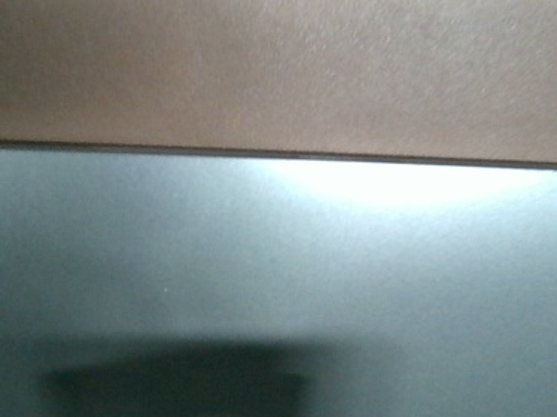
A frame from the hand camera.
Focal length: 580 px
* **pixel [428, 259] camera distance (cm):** 17.0
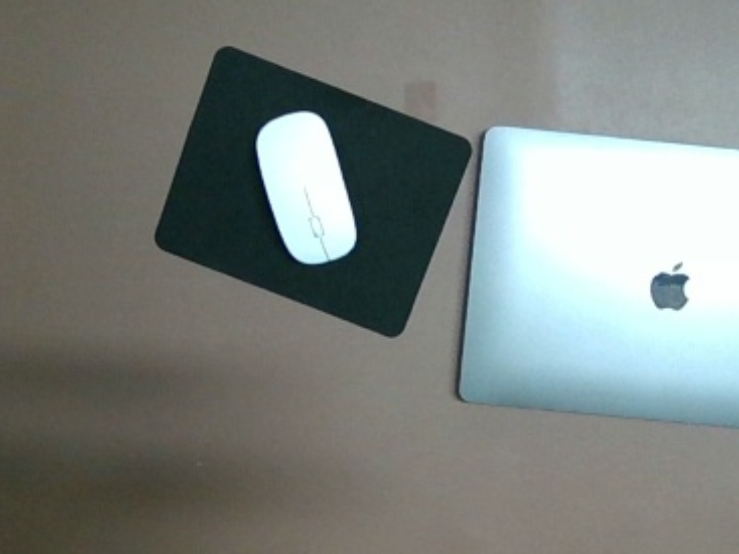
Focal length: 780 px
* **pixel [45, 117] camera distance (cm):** 62.8
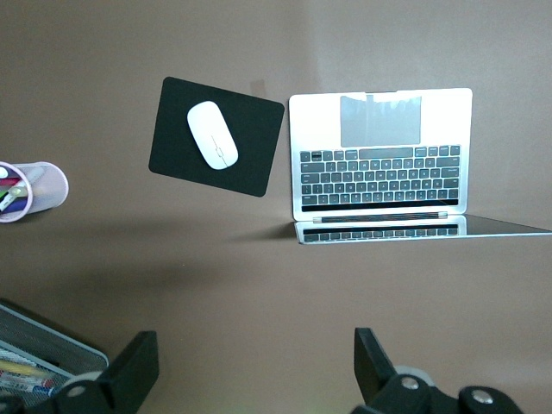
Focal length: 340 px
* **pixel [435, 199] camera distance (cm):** 57.3
